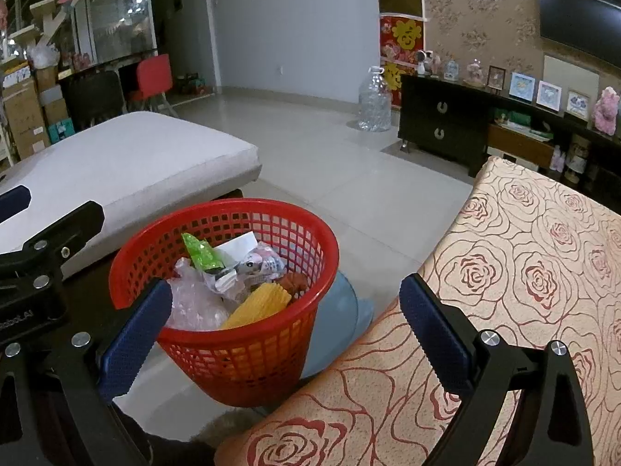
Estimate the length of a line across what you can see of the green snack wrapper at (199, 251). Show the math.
Physical size ≈ 4.8 cm
Edge pixels: (186, 233), (212, 269)
Size in pixels = √((212 - 186)² + (269 - 233)²) = 44 px
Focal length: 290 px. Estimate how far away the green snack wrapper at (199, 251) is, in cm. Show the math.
Distance = focal length · physical size / size in pixels = 290 · 4.8 / 44 = 31.6 cm
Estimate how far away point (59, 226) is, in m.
0.110
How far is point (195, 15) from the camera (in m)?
3.236
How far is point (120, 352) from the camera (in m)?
0.065
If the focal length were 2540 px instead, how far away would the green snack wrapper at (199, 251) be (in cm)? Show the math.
Distance = focal length · physical size / size in pixels = 2540 · 4.8 / 44 = 277.1 cm
